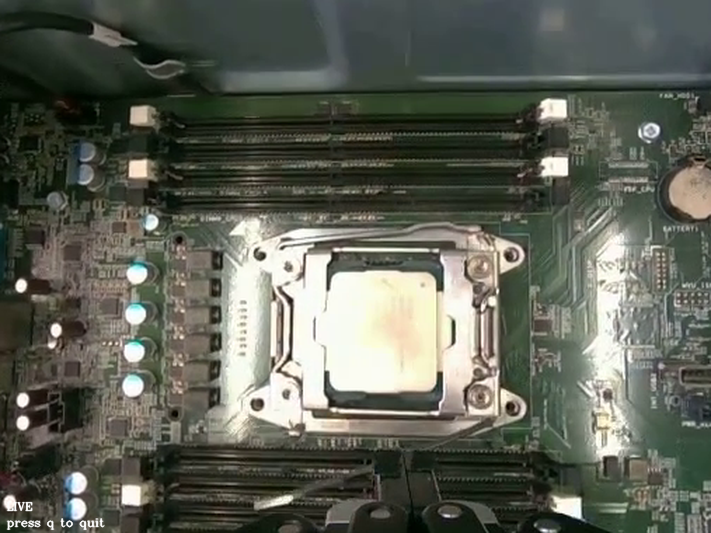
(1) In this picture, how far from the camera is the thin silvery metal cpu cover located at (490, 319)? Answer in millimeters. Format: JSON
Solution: {"value_mm": 199}
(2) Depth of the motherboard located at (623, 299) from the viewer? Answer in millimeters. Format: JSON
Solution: {"value_mm": 202}
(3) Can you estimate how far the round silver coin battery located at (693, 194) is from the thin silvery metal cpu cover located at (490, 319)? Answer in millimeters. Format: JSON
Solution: {"value_mm": 86}
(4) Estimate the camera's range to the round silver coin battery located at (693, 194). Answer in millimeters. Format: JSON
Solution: {"value_mm": 196}
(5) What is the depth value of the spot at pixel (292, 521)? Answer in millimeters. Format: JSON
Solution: {"value_mm": 106}
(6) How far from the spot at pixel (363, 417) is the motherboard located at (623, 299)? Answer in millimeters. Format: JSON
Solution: {"value_mm": 105}
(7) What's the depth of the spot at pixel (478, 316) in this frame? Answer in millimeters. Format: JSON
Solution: {"value_mm": 199}
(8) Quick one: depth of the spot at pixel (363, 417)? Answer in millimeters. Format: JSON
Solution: {"value_mm": 203}
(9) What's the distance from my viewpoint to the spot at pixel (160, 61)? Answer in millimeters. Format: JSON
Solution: {"value_mm": 199}
